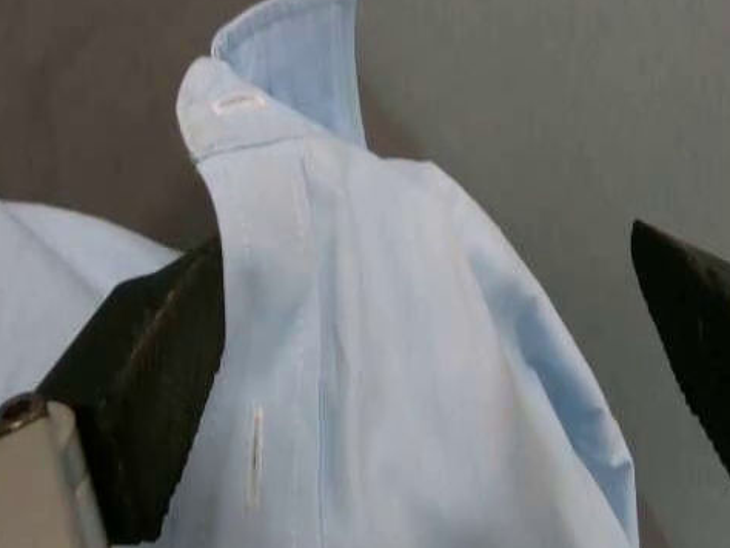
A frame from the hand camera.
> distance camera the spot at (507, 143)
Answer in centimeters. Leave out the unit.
36.8
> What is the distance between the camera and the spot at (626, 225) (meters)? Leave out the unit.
0.355
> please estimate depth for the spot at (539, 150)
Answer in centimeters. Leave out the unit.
36.0
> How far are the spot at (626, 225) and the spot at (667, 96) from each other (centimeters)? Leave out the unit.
7.5
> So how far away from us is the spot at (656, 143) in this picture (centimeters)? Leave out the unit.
32.6
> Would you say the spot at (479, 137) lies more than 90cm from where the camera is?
No.
